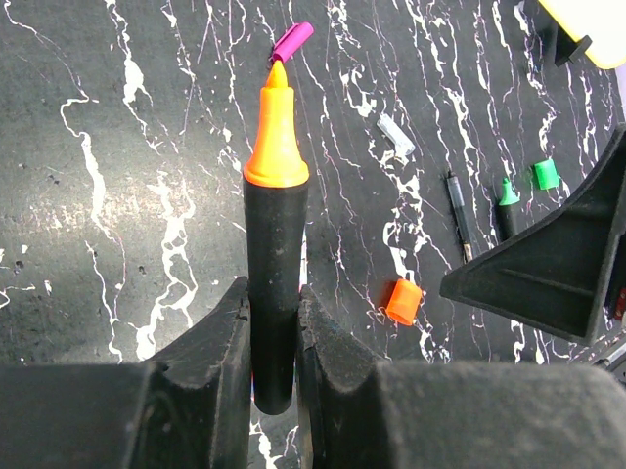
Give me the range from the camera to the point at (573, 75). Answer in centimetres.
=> 59.1 cm or so.
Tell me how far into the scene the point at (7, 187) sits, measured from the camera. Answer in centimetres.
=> Roughly 21.2 cm.
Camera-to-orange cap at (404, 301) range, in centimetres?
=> 35.6 cm from the camera.
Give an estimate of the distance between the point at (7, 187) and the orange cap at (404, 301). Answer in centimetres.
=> Estimated: 28.9 cm.
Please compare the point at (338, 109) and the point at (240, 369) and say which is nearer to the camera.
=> Looks like the point at (240, 369).
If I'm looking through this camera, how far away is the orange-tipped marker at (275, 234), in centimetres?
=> It's roughly 10.3 cm from the lens.
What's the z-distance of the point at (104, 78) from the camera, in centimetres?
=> Roughly 24.5 cm.
